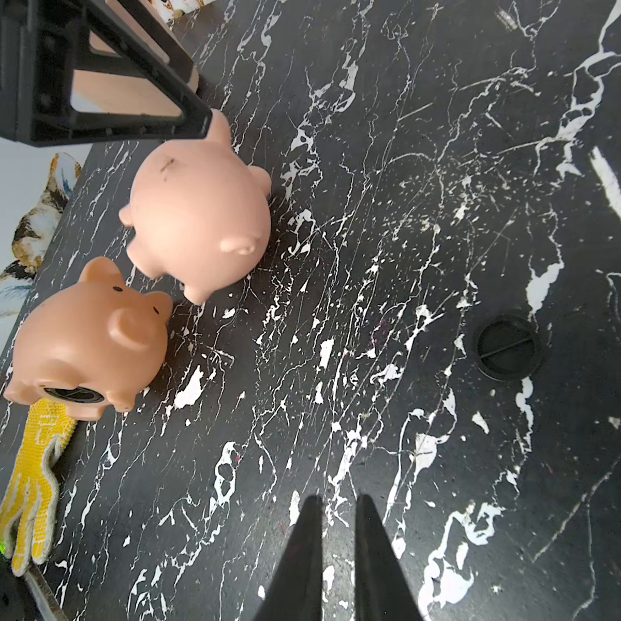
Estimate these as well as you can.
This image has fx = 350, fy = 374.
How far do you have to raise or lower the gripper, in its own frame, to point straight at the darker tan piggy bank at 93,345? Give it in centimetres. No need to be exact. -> 5 cm down
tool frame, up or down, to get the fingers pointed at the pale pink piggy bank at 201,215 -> up
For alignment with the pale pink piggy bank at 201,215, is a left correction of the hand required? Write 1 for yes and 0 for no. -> 1
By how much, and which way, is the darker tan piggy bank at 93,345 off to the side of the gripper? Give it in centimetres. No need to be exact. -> 20 cm left
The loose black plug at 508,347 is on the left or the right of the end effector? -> right
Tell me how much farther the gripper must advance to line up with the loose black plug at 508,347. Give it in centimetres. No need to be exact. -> about 10 cm
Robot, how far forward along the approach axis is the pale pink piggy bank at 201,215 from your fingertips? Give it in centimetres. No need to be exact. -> about 19 cm
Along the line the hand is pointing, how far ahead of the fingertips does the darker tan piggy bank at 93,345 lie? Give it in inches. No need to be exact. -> about 7 in
